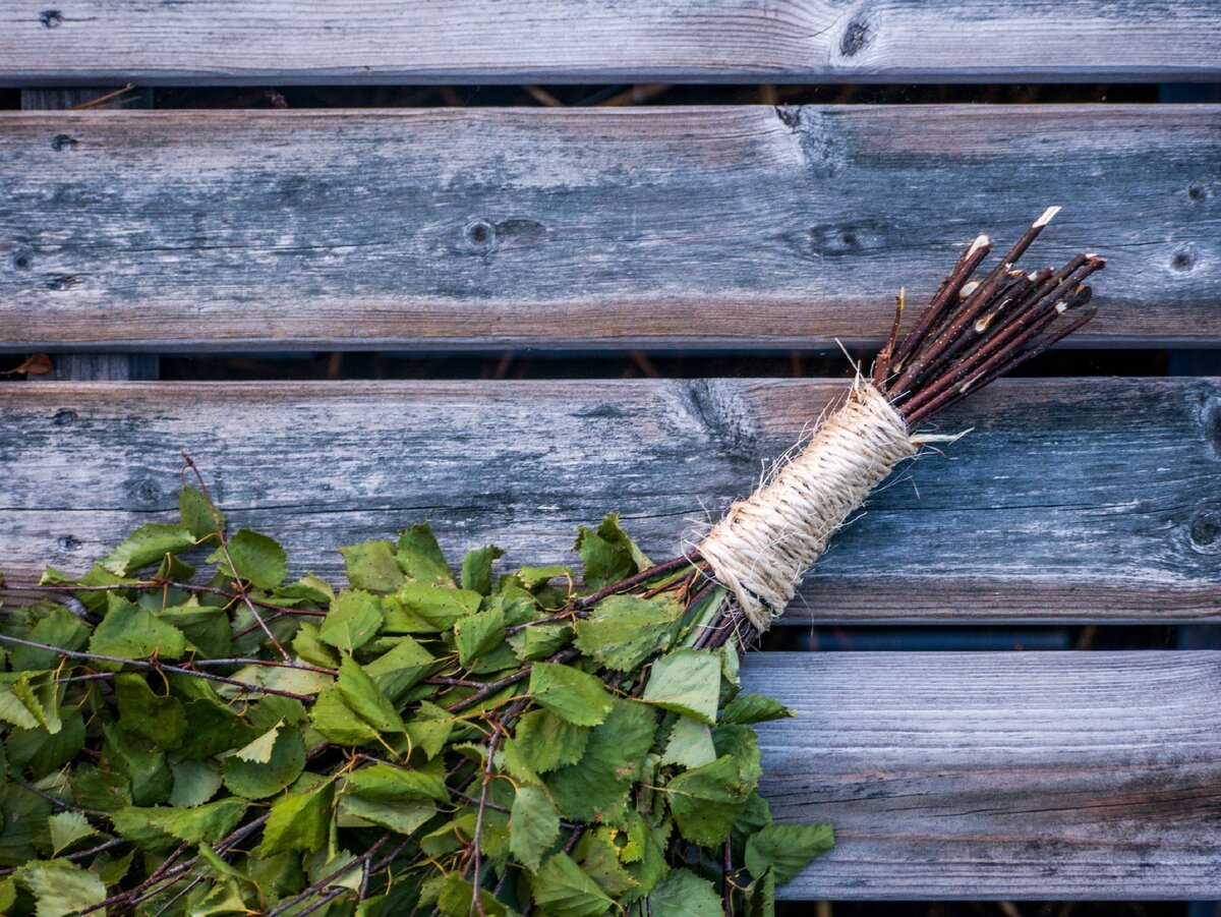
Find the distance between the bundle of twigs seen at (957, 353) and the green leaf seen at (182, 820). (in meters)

0.344 m.

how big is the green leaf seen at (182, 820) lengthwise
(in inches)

1.9 in.

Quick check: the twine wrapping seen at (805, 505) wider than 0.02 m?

Yes.

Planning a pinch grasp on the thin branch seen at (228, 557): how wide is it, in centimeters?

0.2 cm.

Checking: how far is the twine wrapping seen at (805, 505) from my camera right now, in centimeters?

48.9 cm.

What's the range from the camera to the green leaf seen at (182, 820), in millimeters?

444 mm.

